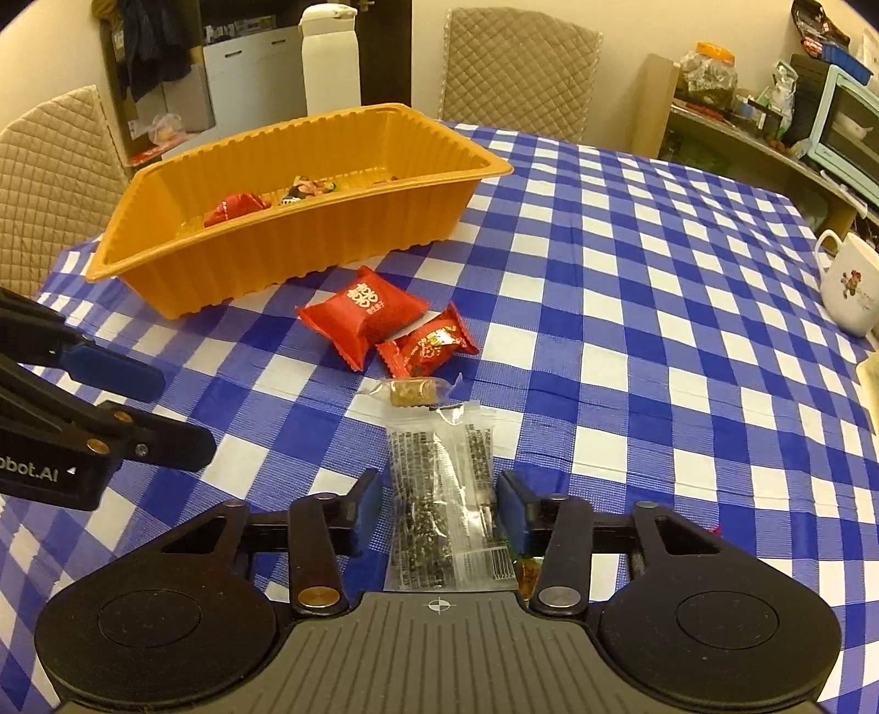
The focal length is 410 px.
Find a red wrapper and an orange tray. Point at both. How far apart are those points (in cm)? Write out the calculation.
Red wrapper: pixel (413, 355), depth ≈ 20.3 cm
Orange tray: pixel (184, 266), depth ≈ 19.8 cm
Difference across the image ≈ 14.4 cm
Depth difference = 20.3 - 19.8 = 0.5 cm
Straight-line distance = sqrt(difference across the image^2 + depth difference^2) = sqrt(14.4^2 + 0.5^2) = 14.4 cm
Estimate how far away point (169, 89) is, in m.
1.431
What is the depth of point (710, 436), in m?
0.188
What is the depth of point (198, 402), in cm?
19.5
